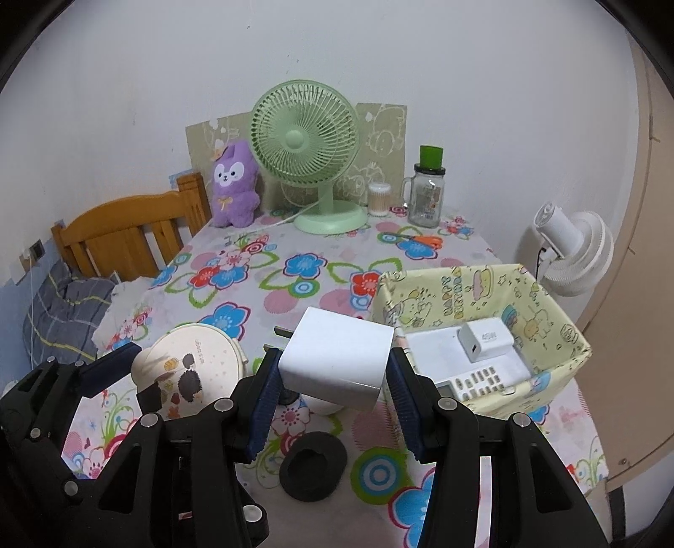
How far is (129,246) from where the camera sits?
721 mm

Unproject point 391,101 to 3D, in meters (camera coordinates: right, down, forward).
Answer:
(0.138, -0.460, 0.506)

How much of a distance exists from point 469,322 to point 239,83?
71.5cm

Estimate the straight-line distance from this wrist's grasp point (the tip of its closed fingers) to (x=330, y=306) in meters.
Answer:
0.239

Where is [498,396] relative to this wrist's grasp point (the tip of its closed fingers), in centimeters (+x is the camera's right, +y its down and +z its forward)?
(11.0, 3.6, 1.0)

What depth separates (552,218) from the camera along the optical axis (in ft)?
1.613

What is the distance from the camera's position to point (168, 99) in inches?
18.46

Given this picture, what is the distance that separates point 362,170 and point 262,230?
0.298 m

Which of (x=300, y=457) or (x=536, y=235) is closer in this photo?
(x=300, y=457)

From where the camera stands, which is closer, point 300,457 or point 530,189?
point 300,457

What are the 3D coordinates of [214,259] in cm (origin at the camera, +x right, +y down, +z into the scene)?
(-24.9, -6.1, 49.3)

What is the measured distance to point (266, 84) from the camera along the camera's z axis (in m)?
0.479

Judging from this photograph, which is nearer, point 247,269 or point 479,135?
point 247,269

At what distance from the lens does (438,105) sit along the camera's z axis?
497 mm

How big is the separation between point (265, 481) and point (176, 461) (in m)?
0.169

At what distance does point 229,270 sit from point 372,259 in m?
0.264

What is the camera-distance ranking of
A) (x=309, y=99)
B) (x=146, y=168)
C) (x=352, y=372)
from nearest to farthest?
(x=352, y=372), (x=309, y=99), (x=146, y=168)

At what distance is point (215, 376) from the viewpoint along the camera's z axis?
12.5cm

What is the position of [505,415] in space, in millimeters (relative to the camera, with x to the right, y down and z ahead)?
(141, 104, 163)

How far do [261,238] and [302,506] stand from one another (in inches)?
19.95

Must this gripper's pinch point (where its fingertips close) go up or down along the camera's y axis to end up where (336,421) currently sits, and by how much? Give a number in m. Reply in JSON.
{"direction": "down", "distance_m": 0.094}

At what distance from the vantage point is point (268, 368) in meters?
0.101

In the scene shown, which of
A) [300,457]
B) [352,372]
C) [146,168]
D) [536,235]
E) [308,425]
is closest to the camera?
[352,372]

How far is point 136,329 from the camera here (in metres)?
0.335

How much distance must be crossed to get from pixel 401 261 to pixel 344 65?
494 mm

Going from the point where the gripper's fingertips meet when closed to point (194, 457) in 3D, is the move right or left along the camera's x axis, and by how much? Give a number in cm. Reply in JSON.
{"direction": "left", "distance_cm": 3.9}

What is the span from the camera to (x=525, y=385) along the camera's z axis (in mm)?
141
